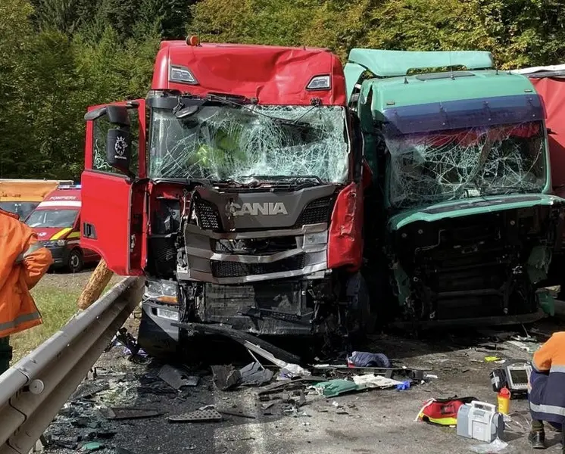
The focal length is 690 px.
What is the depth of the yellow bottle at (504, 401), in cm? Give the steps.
Edges: (504, 386), (502, 414)
Physical size ~ 20.9 cm
Size in pixels = sqrt((504 - 502)**2 + (414 - 386)**2) = 28 px
Distance from the camera = focal length * physical size / size in pixels = 690 * 20.9 / 28 = 515.0 cm
